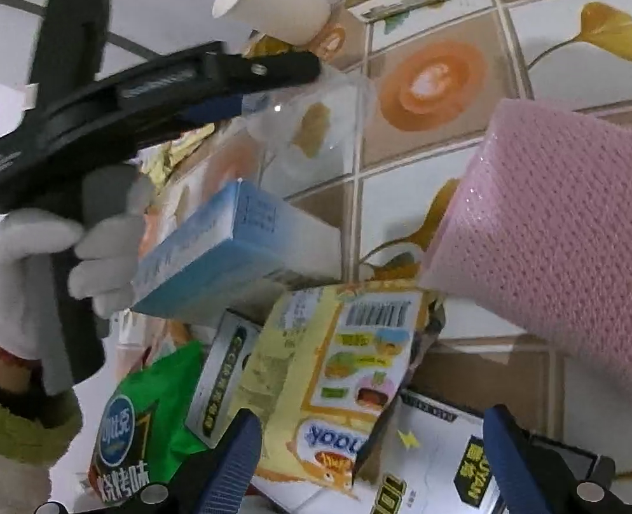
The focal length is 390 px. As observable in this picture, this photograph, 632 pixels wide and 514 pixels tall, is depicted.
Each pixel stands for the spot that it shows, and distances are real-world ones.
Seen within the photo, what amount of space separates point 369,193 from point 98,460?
11.31 inches

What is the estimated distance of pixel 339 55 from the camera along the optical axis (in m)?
0.275

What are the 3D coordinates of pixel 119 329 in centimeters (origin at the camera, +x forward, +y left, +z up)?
(46.9, 26.2, -8.4)

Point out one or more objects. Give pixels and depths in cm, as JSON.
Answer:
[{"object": "green chip bag", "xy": [140, 427], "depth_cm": 24.3}, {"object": "blue box", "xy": [229, 256], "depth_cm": 17.7}, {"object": "white-and-black carton", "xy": [426, 510], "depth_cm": 11.2}, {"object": "yellow noodle wrapper", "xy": [337, 383], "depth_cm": 14.3}, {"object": "pink sponge", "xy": [592, 262], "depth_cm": 10.3}]

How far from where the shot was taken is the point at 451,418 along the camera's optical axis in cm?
12.1

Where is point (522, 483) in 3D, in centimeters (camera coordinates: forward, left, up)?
(7.1, -4.8, -5.2)

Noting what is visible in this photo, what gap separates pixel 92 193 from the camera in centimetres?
17.3

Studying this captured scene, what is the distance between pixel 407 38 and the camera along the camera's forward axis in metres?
0.227

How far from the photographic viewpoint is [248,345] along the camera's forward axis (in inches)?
8.15

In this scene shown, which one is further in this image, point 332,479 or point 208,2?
point 208,2

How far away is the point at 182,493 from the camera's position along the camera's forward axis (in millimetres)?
74

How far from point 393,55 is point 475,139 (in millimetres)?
101

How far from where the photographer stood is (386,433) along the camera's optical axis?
134 millimetres

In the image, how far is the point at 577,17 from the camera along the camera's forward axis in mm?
144

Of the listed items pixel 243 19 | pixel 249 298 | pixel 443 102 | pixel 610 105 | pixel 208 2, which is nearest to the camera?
pixel 610 105

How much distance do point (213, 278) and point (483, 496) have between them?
15.9 cm

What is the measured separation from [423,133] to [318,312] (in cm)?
10.7
